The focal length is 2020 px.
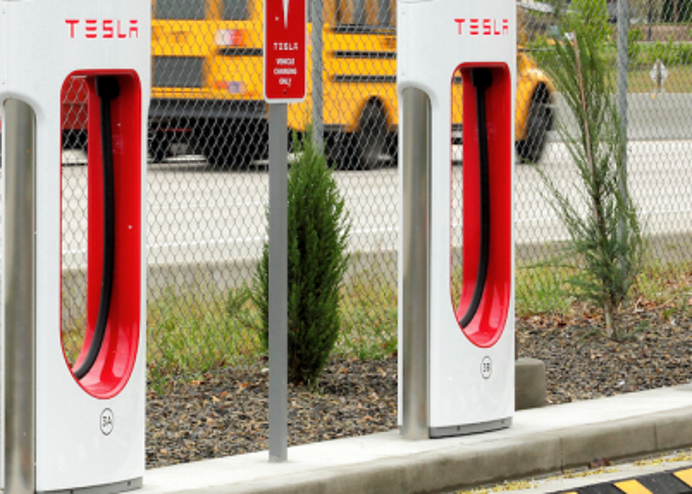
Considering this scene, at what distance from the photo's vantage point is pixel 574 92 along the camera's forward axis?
11447mm

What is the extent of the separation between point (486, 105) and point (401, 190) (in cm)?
72

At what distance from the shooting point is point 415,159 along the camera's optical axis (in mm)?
8425

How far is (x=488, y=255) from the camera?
8.99 meters

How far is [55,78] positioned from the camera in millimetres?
7031

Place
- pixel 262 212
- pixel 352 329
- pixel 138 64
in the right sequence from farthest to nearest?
pixel 262 212 > pixel 352 329 > pixel 138 64

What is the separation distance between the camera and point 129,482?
749 cm

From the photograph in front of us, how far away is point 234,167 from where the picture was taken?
1780 centimetres

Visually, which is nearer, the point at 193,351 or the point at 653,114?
the point at 193,351

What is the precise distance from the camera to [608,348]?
37.5 ft

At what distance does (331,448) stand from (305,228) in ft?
5.14

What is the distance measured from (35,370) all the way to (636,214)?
508 cm

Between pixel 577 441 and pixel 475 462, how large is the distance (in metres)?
0.64

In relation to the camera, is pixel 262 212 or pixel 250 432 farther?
pixel 262 212

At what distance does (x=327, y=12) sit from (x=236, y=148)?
124 inches

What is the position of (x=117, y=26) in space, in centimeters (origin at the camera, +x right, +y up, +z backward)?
(-83, 80, -726)

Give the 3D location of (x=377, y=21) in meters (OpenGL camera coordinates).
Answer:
(0.34, 2.40, -21.46)

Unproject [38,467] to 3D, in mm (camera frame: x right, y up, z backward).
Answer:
(-1098, -787, -7204)

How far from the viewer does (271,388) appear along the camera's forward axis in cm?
785

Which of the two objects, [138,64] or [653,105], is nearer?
[138,64]

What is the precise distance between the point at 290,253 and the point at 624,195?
2531 millimetres

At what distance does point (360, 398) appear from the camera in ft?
32.4

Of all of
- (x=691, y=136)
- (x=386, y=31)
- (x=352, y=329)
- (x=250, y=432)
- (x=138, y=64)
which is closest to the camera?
(x=138, y=64)
